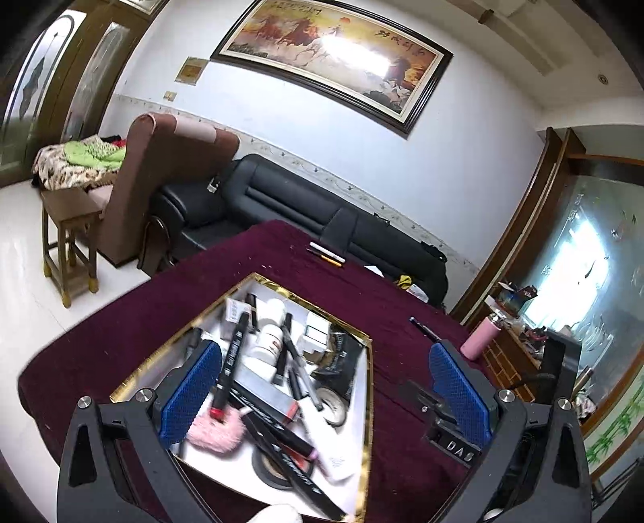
Q: Is it the surface at (154, 194) or the surface at (144, 305) that's farther from the camera? Use a full sentence.
A: Between the surface at (144, 305) and the surface at (154, 194), the one that lies farther from the camera is the surface at (154, 194).
Q: Which is further into the scene, the surface at (341, 226) or the surface at (180, 240)? Use a full sentence.
A: Between the surface at (341, 226) and the surface at (180, 240), the greater distance from the camera belongs to the surface at (341, 226).
Q: Is the distance from the camera to the surface at (127, 224) greater than the distance to the surface at (336, 232)? Reply YES or NO.
A: NO
Q: For this image, determine the depth of the surface at (176, 288). Use a full sentence.
A: Seen from the camera, the surface at (176, 288) lies at a depth of 299 mm.
Q: what is distance between the surface at (176, 288) and the surface at (127, 224)
Use a full sentence.
A: A straight line from the surface at (176, 288) to the surface at (127, 224) would be 1125 mm long.
